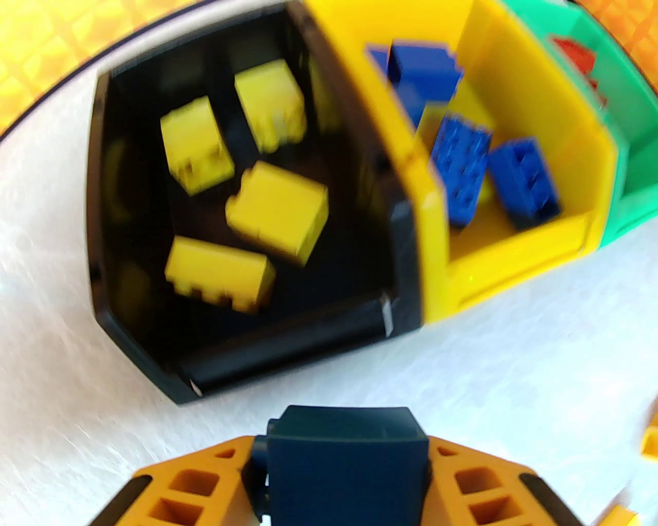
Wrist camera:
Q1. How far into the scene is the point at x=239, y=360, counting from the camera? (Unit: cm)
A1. Approx. 14 centimeters.

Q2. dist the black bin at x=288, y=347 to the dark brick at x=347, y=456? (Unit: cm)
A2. Approx. 7 centimeters.

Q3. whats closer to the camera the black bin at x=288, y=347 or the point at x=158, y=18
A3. The black bin at x=288, y=347.

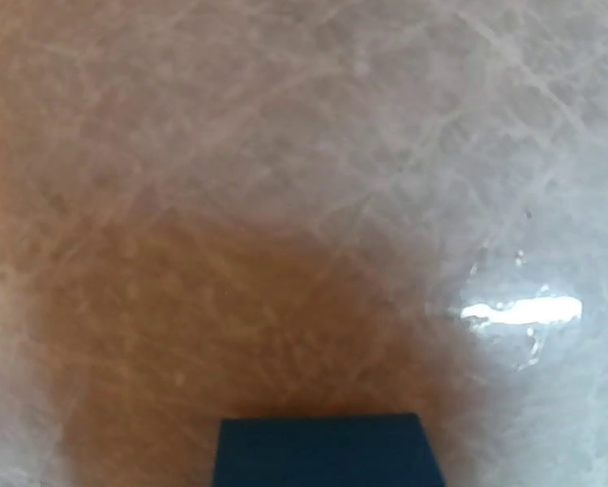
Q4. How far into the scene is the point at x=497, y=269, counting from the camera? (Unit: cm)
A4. Approx. 8 centimeters.

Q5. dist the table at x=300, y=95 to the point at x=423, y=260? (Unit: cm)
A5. Approx. 3 centimeters.

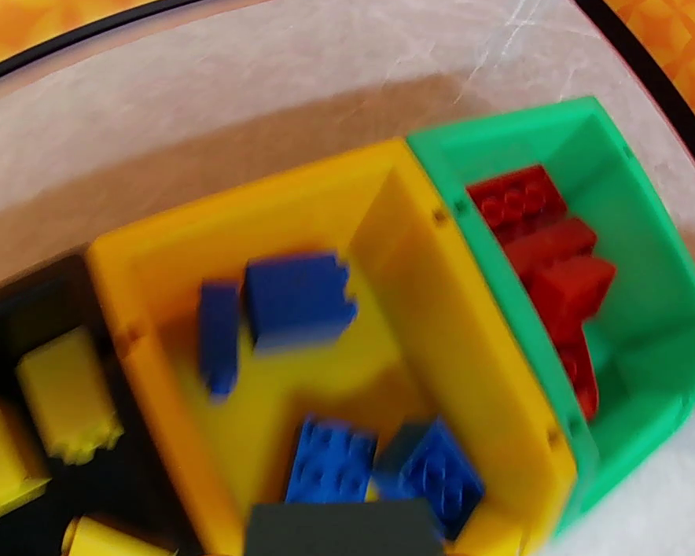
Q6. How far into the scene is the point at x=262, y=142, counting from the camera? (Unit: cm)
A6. Approx. 27 centimeters.

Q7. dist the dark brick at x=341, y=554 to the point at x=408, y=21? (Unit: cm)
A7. Approx. 34 centimeters.

